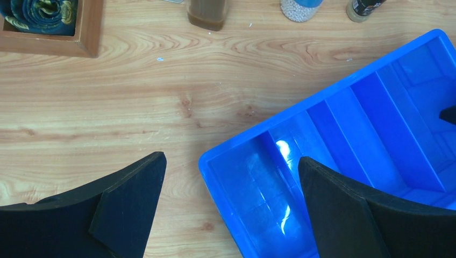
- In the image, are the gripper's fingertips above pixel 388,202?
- yes
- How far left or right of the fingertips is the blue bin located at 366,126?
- right 0.203 metres
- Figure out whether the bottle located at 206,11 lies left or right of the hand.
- left
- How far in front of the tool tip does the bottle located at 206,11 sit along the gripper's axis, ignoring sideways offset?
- 0.235 metres
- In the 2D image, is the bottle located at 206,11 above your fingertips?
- yes
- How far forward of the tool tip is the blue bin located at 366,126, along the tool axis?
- 0.154 metres
